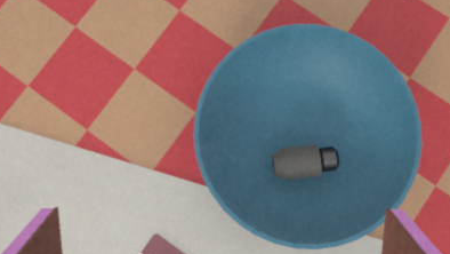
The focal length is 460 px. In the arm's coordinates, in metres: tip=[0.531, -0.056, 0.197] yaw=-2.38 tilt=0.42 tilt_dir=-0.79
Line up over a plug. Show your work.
Plug: pixel (304, 161)
Where the gripper would land: (224, 215)
Offset right in the picture ≈ 0.054 m
Offset up in the picture ≈ 0.037 m
Picture right, in the arm's axes = (cos(yaw), sin(yaw)) = (cos(-2.38), sin(-2.38)) = (-0.724, -0.690)
Picture up, in the arm's axes = (-sin(yaw), cos(yaw)) = (0.690, -0.724)
Move = offset right · picture right + offset up · picture up = 0.054 · (-0.724, -0.690) + 0.037 · (0.690, -0.724) = (-0.014, -0.064) m
Target = tip + move = (0.531, -0.056) + (-0.014, -0.064) = (0.517, -0.120) m
Distance to move = √((-0.014)² + (-0.064)²) = 0.066 m
Lined up to begin with (within 0.02 m)? 0.066 ≥ 0.02, so no
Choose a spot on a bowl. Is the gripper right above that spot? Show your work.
Bowl: pixel (307, 109)
Where the gripper would land: (224, 215)
Offset right in the picture ≈ 0.062 m
Offset up in the picture ≈ 0.078 m
Picture right, in the arm's axes = (cos(yaw), sin(yaw)) = (cos(-2.38), sin(-2.38)) = (-0.724, -0.690)
Picture up, in the arm's axes = (-sin(yaw), cos(yaw)) = (0.690, -0.724)
Move = offset right · picture right + offset up · picture up = 0.062 · (-0.724, -0.690) + 0.078 · (0.690, -0.724) = (0.009, -0.099) m
Target = tip + move = (0.531, -0.056) + (0.009, -0.099) = (0.540, -0.155) m
Distance to move = √(0.009² + (-0.099)²) = 0.099 m
Lined up (within 0.02 m)? 0.099 ≥ 0.02, so no
